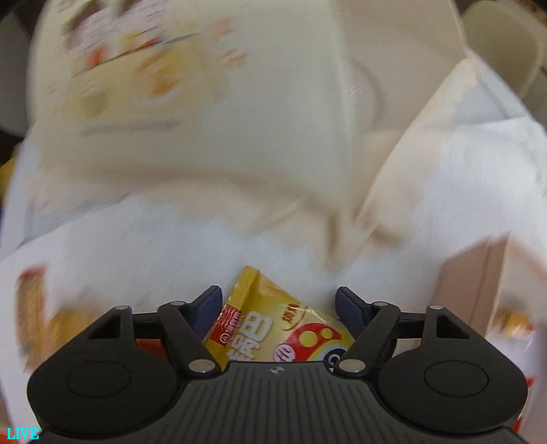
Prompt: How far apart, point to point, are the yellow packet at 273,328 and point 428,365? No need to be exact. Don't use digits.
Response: nine centimetres

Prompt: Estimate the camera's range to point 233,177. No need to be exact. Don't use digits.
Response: seventeen centimetres

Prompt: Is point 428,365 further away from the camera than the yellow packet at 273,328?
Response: no

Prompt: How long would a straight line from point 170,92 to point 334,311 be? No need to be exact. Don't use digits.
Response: seventeen centimetres

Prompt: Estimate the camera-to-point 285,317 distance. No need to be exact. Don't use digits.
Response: fourteen centimetres

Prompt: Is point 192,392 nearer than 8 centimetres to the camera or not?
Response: yes

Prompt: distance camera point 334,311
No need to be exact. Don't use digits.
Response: fourteen centimetres

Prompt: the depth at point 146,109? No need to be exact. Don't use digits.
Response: fifteen centimetres

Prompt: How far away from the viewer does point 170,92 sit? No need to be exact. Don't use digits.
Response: fourteen centimetres

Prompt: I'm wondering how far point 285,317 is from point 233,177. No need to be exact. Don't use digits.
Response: ten centimetres

